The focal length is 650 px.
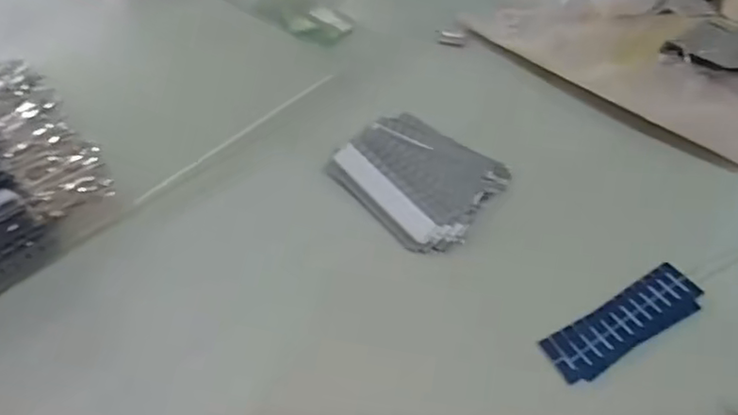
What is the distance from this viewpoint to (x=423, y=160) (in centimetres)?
59.4

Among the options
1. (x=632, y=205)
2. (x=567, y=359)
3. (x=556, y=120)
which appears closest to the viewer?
(x=567, y=359)

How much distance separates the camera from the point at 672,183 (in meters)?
0.579

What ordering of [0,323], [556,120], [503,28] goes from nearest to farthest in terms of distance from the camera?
[0,323]
[556,120]
[503,28]

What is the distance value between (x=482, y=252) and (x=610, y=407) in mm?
177

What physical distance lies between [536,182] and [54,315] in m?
0.437

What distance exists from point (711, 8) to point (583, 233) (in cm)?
35.1

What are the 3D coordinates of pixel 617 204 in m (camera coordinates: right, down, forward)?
(0.233, -0.003, 0.588)

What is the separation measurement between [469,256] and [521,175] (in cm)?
9.8

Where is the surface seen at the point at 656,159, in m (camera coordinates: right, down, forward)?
(0.270, -0.045, 0.586)

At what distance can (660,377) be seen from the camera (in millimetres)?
514

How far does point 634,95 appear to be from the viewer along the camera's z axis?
624 mm

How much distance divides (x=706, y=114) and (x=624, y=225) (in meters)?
0.128

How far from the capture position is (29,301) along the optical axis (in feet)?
1.748

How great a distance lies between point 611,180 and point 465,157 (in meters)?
0.142

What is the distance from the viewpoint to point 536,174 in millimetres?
634

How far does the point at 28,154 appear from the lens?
0.595 metres

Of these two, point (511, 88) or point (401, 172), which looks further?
point (511, 88)

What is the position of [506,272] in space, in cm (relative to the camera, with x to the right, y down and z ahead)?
(13.1, 6.1, 60.6)

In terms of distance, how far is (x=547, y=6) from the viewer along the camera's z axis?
2.451 feet

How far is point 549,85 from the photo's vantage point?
677 mm

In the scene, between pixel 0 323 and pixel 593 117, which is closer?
pixel 0 323
